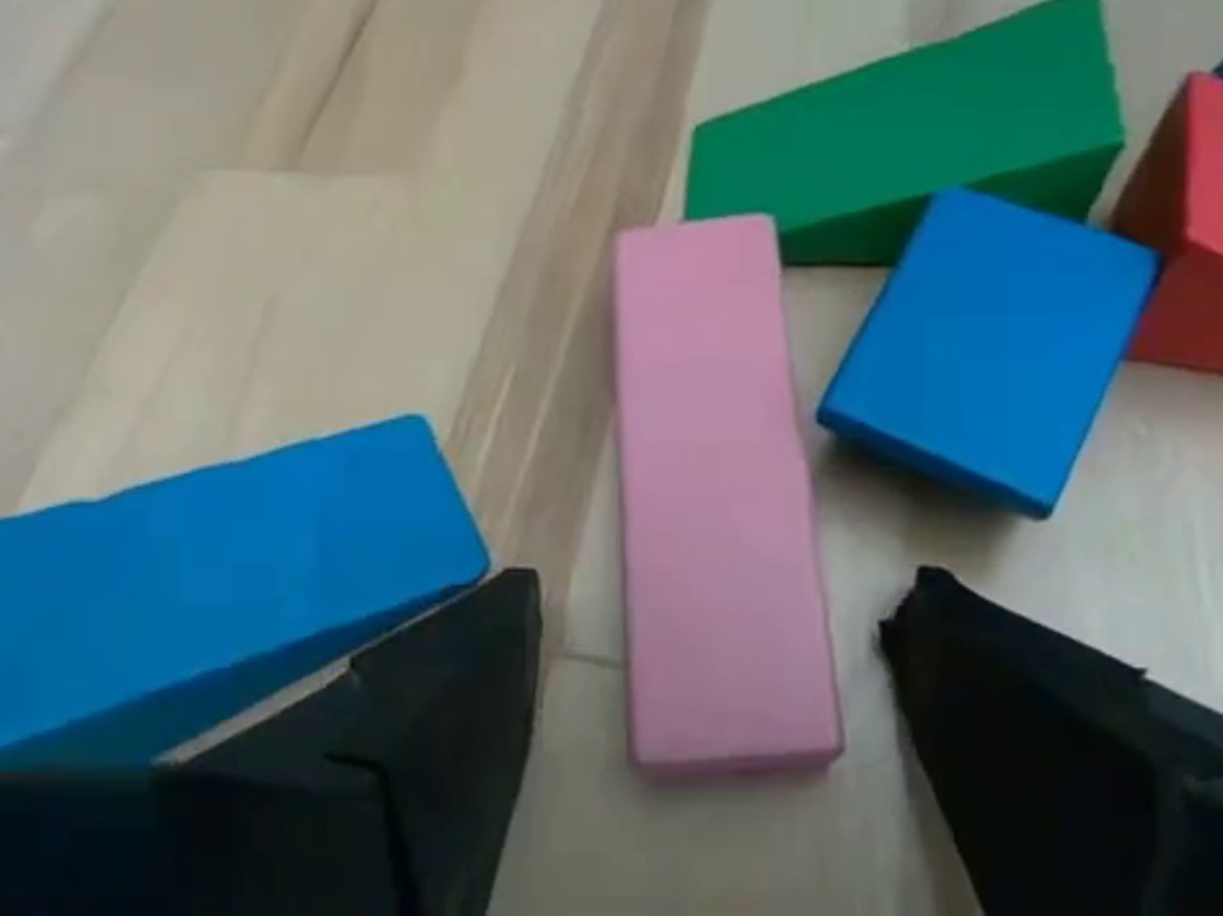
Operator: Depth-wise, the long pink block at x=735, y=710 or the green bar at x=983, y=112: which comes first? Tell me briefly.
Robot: The long pink block, it seems.
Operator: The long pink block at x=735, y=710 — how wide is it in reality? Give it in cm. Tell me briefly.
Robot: Around 2.3 cm, I'd say.
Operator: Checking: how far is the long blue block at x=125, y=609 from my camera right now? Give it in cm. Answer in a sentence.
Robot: I'd say 10.4 cm.
